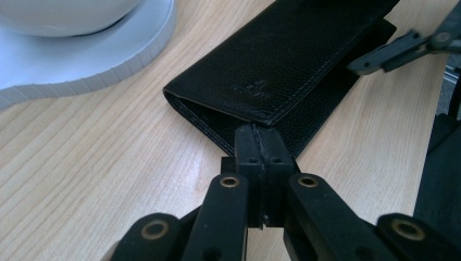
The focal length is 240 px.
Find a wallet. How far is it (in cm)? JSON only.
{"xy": [273, 79], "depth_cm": 12.5}
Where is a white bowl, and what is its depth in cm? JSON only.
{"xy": [53, 19], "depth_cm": 12.8}
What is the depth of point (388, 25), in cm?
21.2
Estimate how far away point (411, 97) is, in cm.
19.0
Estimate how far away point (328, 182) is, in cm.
15.7
